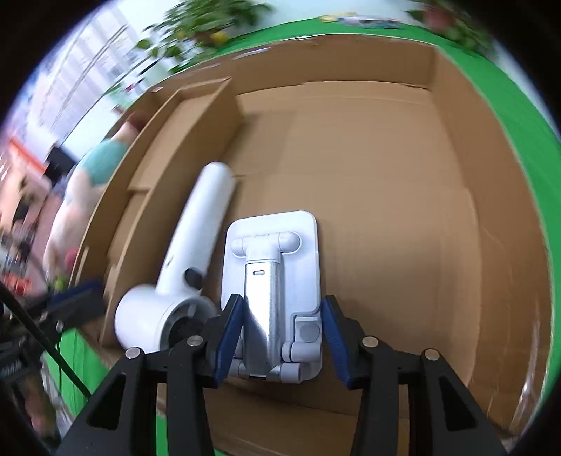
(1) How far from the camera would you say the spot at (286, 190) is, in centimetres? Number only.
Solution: 15.7
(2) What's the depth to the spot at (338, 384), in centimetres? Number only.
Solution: 9.8
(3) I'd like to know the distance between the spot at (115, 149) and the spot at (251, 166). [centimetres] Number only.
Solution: 15.0
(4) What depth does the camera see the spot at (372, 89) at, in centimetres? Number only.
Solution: 17.7
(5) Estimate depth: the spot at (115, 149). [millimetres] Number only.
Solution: 156
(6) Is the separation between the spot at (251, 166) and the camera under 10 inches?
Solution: Yes
